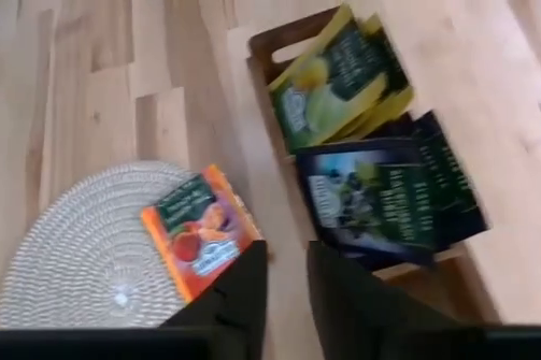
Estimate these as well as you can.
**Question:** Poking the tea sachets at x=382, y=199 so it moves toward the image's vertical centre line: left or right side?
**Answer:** Right

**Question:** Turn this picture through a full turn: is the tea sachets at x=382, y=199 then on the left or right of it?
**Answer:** Right

